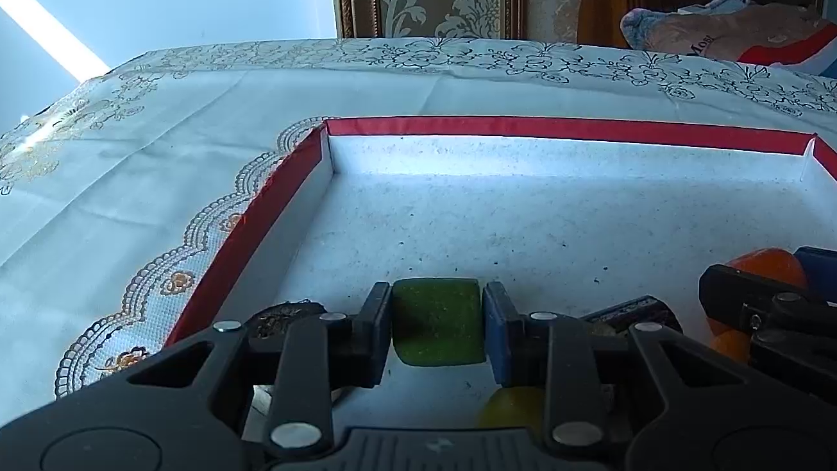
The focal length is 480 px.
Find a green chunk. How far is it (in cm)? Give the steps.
Location: (437, 314)
Endpoints: (435, 278), (440, 365)
Apparent size = sqrt((440 - 435)^2 + (365 - 278)^2) = 87 px
True size ≈ 2.7 cm
Depth = focal length * true size / apparent size = 480 * 2.7 / 87 = 14.9 cm
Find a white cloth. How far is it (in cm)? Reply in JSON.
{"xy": [74, 237], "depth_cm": 23.1}
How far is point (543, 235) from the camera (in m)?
0.23
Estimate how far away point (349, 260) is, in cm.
21.8
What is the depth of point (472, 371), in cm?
16.3
